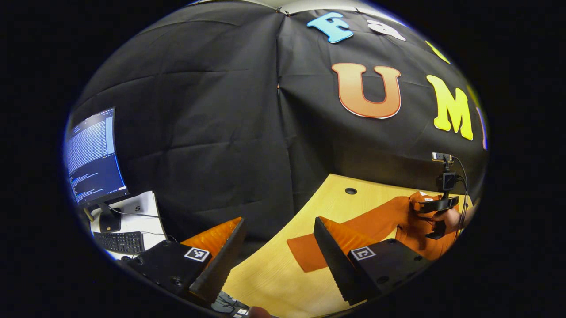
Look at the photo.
<question>What's the camera's distance to the surface at [195, 157]? (in centimeters) Roughly is fine. Number only.</question>
<answer>50</answer>
<question>For this image, determine the depth of the surface at [266, 239]. (in centimeters) Roughly is fine. Number only.</question>
<answer>73</answer>
<question>What is the depth value of the surface at [213, 202]? (in centimeters) Roughly is fine. Number only.</question>
<answer>57</answer>
<question>How far is the surface at [292, 139] located from the surface at [270, 214]? (in centimeters) Roughly is fine. Number only.</question>
<answer>46</answer>
<question>Say whether the surface at [272, 223] is located less than 170 centimetres from the camera that shot this. Return a boolean.</question>
<answer>True</answer>
<question>Tell me how far into the scene the surface at [266, 180] sits, measured from the camera. (in centimeters) Roughly is fine. Number only.</question>
<answer>66</answer>
<question>Determine the distance from the surface at [266, 239] to the surface at [213, 202]. (in centimeters) Roughly is fine. Number only.</question>
<answer>42</answer>
